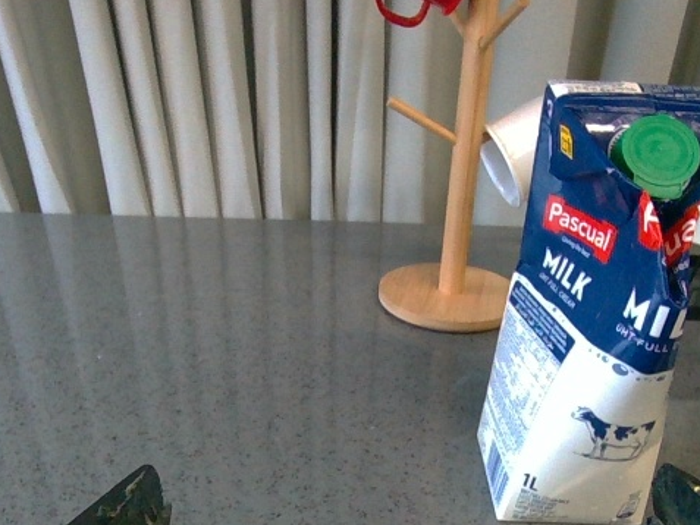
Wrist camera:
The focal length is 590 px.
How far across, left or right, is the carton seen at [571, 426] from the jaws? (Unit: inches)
Something like 3.5 inches right.
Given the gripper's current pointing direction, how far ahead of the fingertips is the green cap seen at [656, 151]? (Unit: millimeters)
Estimated 147 millimeters.
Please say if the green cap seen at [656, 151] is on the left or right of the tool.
Right, as far as I can tell.
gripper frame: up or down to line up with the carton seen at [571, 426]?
In gripper coordinates, the vertical direction toward the carton seen at [571, 426] is down.
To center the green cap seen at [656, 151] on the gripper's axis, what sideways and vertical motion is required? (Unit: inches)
Move the gripper 4.2 inches right and 1.0 inches up.
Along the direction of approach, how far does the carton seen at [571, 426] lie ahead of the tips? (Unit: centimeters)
12.4 centimeters or so.
